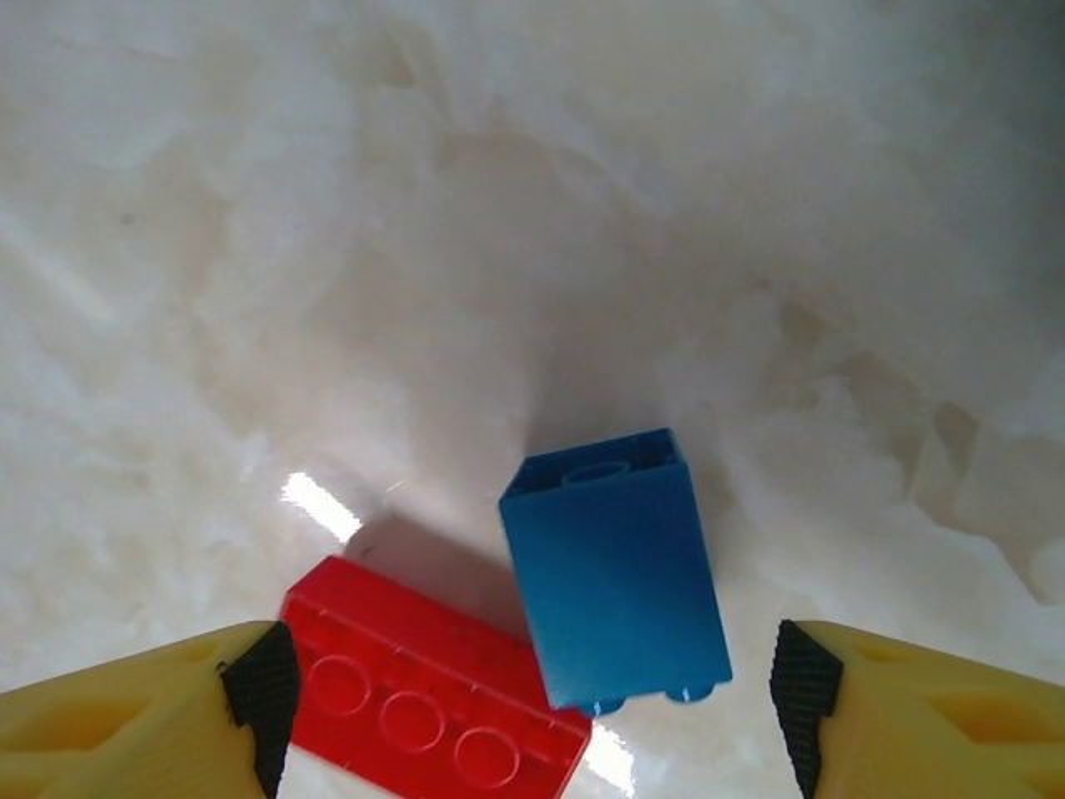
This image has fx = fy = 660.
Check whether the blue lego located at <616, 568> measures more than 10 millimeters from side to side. yes
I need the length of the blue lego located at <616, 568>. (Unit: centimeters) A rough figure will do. 5 centimeters
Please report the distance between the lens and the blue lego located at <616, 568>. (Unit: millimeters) 107 millimeters
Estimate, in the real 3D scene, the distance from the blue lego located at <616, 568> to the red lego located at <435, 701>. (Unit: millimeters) 48 millimeters
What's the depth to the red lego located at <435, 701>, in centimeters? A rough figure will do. 13 centimeters
